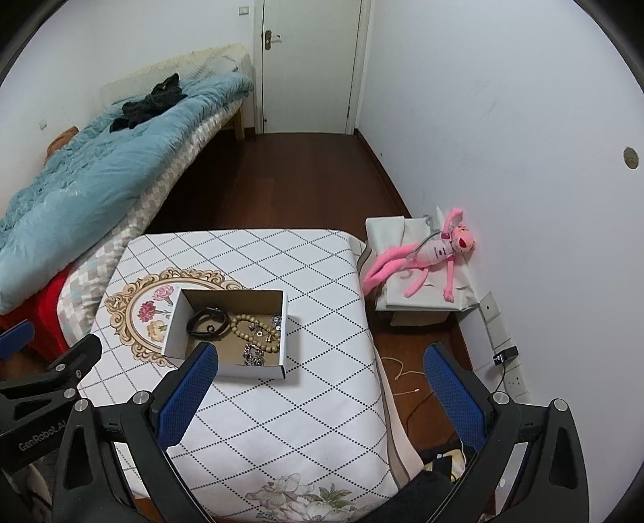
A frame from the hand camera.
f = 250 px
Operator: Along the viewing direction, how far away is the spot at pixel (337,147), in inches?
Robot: About 75.4 in.
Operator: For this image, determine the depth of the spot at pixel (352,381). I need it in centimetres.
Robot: Depth: 36.0 cm.
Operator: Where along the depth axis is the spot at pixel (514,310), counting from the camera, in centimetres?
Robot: 55.3 cm or so.
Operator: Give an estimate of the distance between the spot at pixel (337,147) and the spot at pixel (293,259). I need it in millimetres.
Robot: Around 1756 mm.
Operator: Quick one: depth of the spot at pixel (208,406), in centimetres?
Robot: It's 31.7 cm away.
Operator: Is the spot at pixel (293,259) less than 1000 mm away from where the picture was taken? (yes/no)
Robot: yes
